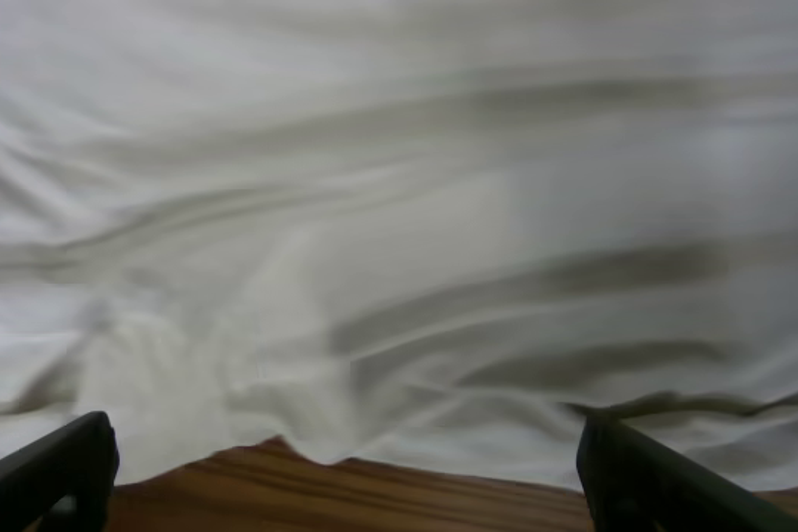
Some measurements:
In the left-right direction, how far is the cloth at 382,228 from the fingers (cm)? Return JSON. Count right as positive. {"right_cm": 1.1}
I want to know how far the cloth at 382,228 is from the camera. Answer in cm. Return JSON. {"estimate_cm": 17.4}
